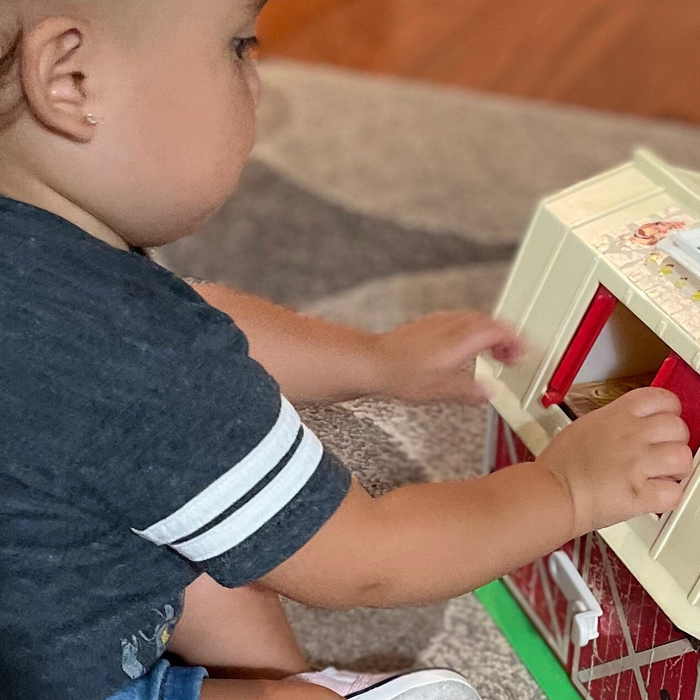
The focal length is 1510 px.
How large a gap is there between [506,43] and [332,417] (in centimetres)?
114

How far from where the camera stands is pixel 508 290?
2.94 ft

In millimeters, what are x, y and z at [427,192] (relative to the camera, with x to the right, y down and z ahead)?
(75, -152, 1460)

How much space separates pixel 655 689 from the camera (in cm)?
75

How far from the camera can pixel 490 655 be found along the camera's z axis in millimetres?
889

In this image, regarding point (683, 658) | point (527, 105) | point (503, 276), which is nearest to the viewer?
point (683, 658)

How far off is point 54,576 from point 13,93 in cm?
20

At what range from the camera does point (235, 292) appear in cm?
88

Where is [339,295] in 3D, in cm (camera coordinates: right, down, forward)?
(-1, -5, 128)

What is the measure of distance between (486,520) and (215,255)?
27.6 inches

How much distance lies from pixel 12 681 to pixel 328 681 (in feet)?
0.63

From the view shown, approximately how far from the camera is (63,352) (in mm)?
608

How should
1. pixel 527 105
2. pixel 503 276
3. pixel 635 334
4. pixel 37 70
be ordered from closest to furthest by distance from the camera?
pixel 37 70, pixel 635 334, pixel 503 276, pixel 527 105

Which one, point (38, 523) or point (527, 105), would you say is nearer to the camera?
point (38, 523)

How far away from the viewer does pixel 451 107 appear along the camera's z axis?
1652 millimetres

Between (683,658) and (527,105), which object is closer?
(683,658)

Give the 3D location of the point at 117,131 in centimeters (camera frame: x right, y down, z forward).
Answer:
(-9, -9, 61)

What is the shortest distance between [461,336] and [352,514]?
0.22 m

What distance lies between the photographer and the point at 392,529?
67 centimetres

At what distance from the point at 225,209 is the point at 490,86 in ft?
1.45

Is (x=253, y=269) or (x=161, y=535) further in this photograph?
(x=253, y=269)

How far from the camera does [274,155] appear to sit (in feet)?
5.02

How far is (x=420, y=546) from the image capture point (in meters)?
0.67
